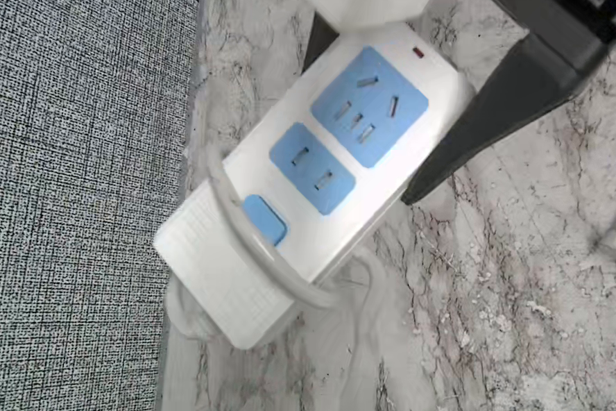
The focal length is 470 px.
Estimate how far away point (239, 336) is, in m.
0.177
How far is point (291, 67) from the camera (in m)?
0.563
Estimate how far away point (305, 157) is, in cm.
18.1
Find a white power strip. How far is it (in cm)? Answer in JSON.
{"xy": [329, 157], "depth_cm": 18.0}
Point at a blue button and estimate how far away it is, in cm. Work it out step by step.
Location: (259, 213)
Edges: (246, 198), (283, 238)
Span in pixels = sqrt((283 - 246)^2 + (238 - 198)^2) = 54 px
Actual span: about 2.1 cm
Distance from the camera = focal length * actual span / span in pixels = 470 * 2.1 / 54 = 18.3 cm
